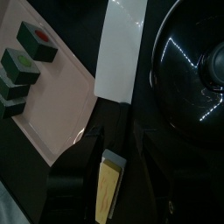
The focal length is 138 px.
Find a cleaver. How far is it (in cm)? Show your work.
Pixel: (120, 57)
Endpoints: (96, 71), (134, 77)
Span in the image = √((134 - 96)² + (77 - 71)²) = 38 px
Actual span ≈ 5.5 cm
Distance from the camera = focal length · actual span / span in the image = 138 · 5.5 / 38 = 20.0 cm
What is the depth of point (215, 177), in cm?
16.5
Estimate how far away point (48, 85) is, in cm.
23.2
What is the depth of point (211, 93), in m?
0.125
